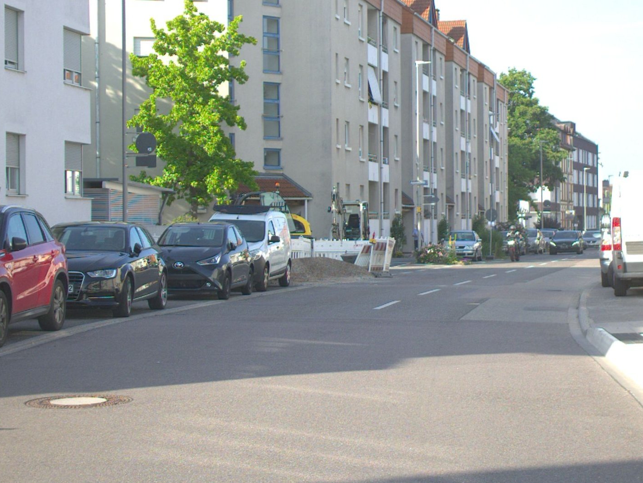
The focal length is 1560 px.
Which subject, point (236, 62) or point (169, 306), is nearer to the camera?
point (169, 306)

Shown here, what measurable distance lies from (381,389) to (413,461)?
3.67 meters

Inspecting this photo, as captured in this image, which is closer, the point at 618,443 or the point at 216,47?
the point at 618,443

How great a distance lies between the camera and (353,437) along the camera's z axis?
34.5 ft

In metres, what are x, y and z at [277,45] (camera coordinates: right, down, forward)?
(-1.87, -8.20, 65.95)

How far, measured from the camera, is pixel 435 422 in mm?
11311

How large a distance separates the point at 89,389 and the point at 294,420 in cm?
273

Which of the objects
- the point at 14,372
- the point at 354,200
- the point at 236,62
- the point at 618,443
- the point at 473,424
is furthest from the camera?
the point at 354,200

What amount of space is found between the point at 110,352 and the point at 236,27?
42.9 meters

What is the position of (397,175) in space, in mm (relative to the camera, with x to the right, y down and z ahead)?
(3732, -3234, 76867)

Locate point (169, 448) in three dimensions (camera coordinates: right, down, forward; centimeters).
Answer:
(-96, 130, 991)

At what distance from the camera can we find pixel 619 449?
10.0m

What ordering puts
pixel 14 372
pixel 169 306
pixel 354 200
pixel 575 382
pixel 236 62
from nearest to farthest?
pixel 575 382 → pixel 14 372 → pixel 169 306 → pixel 236 62 → pixel 354 200

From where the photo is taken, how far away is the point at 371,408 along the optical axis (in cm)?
1207

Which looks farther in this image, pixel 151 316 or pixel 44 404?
pixel 151 316

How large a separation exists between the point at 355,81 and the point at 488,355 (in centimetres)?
5228

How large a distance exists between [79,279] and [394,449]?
437 inches

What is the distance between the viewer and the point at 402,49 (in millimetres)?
79085

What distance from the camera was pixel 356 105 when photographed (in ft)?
225

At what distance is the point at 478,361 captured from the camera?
633 inches

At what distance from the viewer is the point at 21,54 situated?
113 ft

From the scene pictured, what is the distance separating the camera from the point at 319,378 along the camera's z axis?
14.1 meters

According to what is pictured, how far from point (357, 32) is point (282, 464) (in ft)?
198
